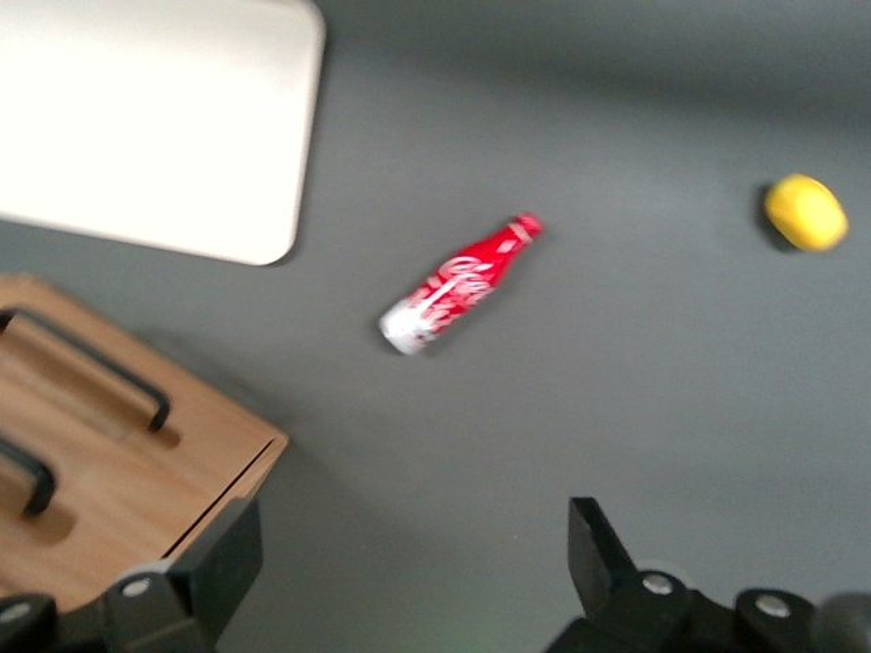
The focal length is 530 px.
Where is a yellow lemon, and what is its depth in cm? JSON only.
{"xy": [803, 207], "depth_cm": 51.6}
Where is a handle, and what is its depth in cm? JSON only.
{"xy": [10, 312], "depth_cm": 45.9}
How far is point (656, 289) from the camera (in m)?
0.57
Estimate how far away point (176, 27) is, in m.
0.53
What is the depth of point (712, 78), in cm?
53.2
